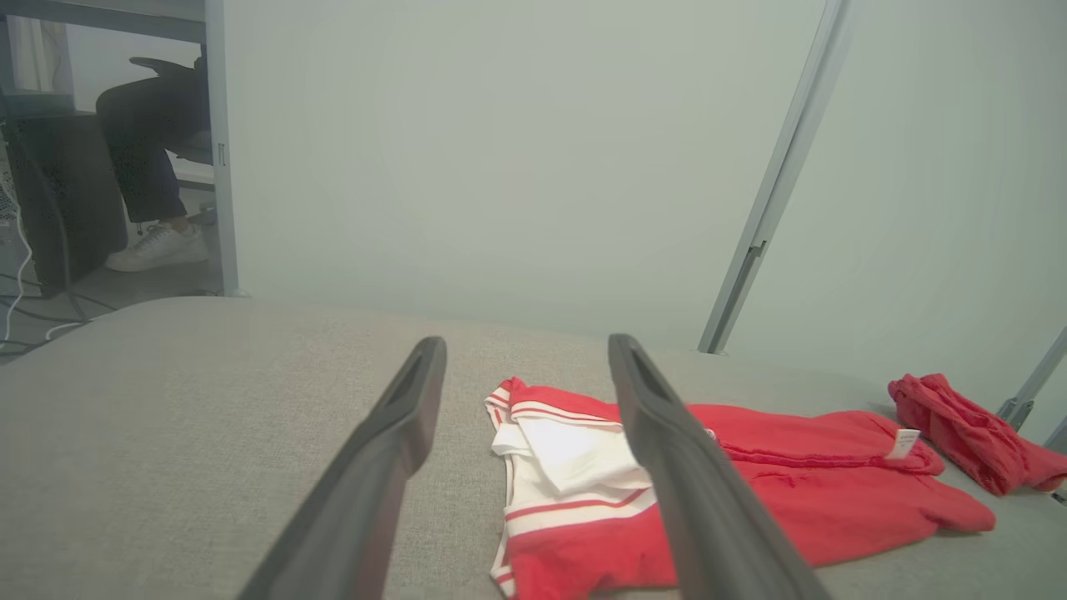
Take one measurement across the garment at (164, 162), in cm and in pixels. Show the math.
Actual size ≈ 45.1 cm
Endpoints: (148, 79), (175, 215)
Size in pixels = √((175 − 148)² + (215 − 79)²) = 139 px
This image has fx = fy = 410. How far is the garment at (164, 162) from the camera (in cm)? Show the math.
Distance = focal length × actual size / size in pixels = 410 × 45.1 / 139 = 133.0 cm
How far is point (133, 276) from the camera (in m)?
1.393
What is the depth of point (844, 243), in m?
0.839
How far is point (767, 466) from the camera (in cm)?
32.1
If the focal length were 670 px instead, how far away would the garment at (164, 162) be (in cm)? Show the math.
Distance = focal length × actual size / size in pixels = 670 × 45.1 / 139 = 217.4 cm
